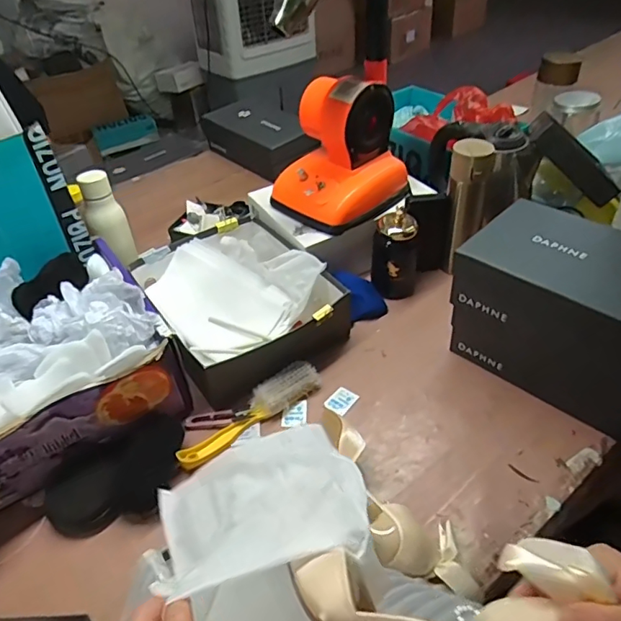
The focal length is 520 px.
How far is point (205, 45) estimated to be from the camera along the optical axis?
260.3 cm

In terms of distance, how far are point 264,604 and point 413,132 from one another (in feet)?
3.051

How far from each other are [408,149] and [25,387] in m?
0.843

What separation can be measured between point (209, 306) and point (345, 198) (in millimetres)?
293

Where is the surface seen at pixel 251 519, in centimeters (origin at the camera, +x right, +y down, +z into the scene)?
(-4.6, 16.2, 40.6)

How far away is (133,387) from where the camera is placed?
0.681m

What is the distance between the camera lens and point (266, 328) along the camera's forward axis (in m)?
0.857

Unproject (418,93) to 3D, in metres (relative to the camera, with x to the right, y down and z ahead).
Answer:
(0.267, -0.536, 1.285)

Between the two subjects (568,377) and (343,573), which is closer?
(343,573)

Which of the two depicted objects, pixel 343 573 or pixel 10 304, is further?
pixel 10 304

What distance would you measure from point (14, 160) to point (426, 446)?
2.247ft

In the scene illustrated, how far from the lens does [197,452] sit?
0.703m

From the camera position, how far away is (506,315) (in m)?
0.703

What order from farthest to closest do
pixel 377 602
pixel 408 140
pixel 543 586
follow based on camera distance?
pixel 408 140
pixel 377 602
pixel 543 586

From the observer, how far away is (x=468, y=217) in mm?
894

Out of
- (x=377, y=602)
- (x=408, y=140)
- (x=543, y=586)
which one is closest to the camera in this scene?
(x=543, y=586)

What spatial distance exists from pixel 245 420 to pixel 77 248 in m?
0.387

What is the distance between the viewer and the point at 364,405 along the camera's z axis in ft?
2.516

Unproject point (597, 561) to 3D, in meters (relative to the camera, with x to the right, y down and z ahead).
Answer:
(0.174, 0.152, 0.316)

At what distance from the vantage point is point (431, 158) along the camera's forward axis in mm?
1024

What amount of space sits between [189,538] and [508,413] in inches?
18.18

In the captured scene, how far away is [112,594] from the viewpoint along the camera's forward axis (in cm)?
58.2
